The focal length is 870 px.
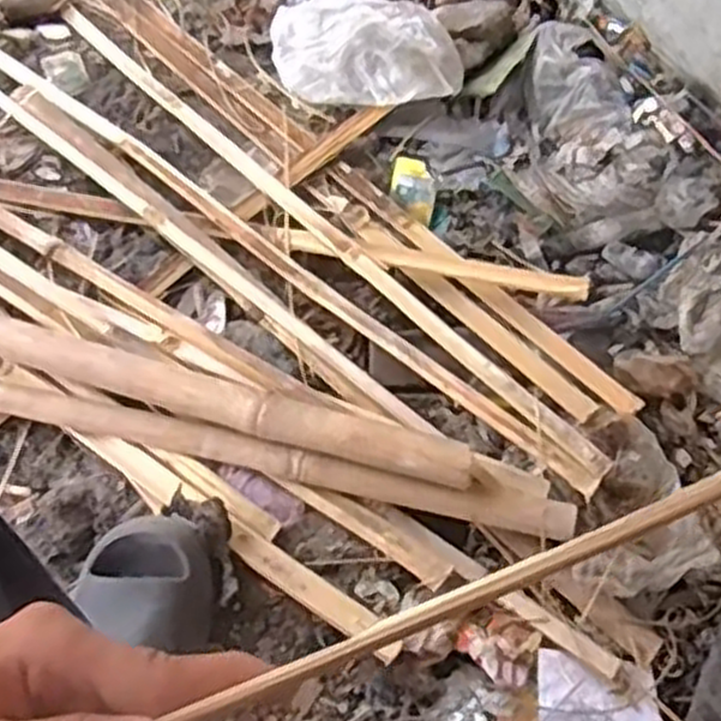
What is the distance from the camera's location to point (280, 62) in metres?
1.067

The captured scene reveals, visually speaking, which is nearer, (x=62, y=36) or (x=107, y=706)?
(x=107, y=706)

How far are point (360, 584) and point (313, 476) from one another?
10.5cm

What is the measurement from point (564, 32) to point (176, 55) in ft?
1.565

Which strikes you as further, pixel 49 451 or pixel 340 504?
pixel 49 451

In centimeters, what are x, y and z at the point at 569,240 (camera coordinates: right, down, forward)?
(22.7, -13.1, 93.8)

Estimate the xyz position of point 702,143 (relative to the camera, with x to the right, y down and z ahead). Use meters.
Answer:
(0.372, -0.236, 0.928)

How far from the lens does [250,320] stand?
911 millimetres

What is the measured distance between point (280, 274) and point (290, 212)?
0.245 feet

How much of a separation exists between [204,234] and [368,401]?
27.1 centimetres

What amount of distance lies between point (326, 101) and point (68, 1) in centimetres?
39.0

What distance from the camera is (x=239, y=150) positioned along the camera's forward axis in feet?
3.313

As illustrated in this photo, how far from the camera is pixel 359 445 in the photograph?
2.584ft

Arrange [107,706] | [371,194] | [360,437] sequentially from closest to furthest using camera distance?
[107,706], [360,437], [371,194]

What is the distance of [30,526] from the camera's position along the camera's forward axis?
33.11 inches

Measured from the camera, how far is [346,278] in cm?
93.5

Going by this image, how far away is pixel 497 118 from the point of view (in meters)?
1.042

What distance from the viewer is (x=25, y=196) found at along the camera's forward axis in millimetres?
1022

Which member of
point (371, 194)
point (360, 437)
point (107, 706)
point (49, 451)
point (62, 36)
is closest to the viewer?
point (107, 706)

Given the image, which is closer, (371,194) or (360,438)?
(360,438)

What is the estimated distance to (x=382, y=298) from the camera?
0.921 m

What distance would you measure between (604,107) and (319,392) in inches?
18.61

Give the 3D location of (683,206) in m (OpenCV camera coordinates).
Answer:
(0.344, -0.164, 0.912)
